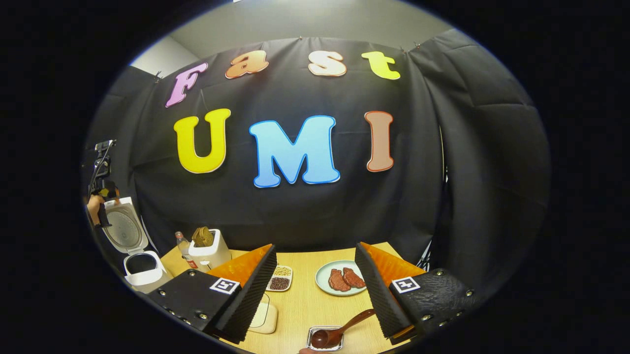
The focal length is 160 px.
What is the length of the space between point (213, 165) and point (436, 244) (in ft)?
3.932

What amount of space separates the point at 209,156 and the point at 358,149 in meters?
0.634

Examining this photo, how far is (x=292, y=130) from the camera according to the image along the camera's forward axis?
0.593 metres

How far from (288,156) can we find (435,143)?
2.393 feet

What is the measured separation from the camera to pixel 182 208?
0.574m

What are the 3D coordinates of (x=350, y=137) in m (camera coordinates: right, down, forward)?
(0.144, -0.199, 0.618)

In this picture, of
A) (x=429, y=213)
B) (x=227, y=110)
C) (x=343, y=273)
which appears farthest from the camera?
(x=429, y=213)

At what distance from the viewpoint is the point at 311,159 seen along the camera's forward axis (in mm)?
616

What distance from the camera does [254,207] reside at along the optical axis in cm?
61.8

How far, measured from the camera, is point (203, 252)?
1.214 feet

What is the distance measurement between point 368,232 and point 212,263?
26.86 inches

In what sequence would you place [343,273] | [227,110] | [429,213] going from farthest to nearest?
[429,213] > [227,110] > [343,273]

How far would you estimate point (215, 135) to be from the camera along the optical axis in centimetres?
54.7

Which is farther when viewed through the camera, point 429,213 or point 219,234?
point 429,213

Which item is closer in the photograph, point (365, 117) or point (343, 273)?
point (343, 273)

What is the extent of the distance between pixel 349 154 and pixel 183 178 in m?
0.774

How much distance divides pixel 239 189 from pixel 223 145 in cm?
22.0

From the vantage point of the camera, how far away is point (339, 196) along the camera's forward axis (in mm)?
650

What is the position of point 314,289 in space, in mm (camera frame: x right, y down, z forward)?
(-5, 417, 406)

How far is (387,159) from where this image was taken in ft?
2.117

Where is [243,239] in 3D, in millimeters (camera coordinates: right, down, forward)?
(-333, 312, 630)

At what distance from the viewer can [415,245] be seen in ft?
2.225

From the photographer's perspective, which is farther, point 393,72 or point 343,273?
point 393,72
